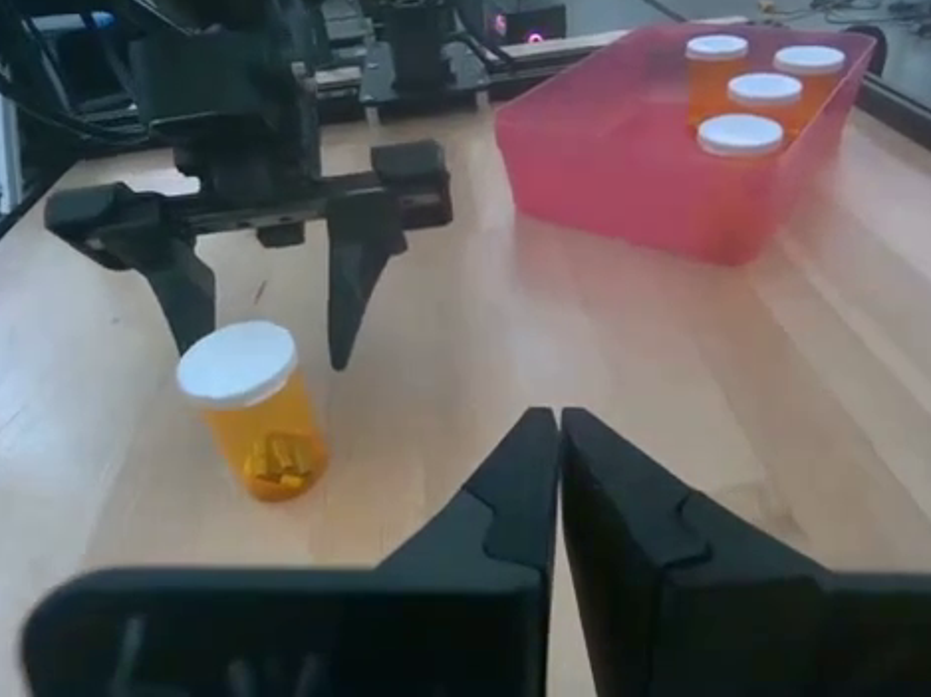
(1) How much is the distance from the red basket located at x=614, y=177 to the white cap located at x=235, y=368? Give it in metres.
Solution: 0.25
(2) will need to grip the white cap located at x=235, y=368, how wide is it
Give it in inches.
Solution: 2
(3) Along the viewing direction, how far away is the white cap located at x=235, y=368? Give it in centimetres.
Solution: 24
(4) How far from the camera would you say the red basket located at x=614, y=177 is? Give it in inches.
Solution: 15
